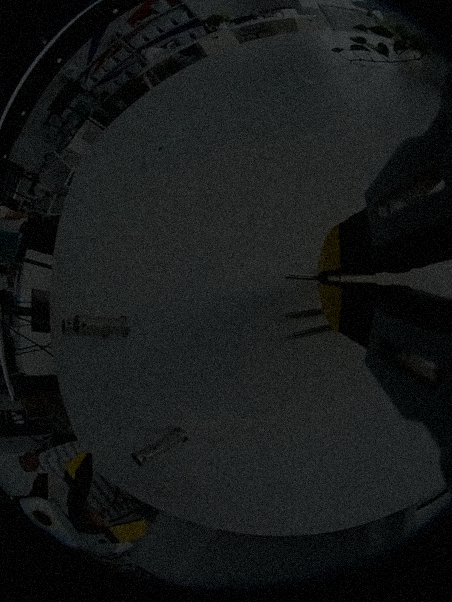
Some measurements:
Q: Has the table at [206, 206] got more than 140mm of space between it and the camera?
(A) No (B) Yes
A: B
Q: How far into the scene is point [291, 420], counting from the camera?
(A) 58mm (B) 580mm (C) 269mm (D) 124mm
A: D
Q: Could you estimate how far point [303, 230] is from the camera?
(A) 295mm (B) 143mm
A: B
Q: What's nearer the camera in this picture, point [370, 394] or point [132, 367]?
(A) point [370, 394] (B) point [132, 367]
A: A
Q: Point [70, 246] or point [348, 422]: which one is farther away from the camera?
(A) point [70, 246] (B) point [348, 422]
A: A
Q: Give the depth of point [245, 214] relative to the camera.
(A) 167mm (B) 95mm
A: A
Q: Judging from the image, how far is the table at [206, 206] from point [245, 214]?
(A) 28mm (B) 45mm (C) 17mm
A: B
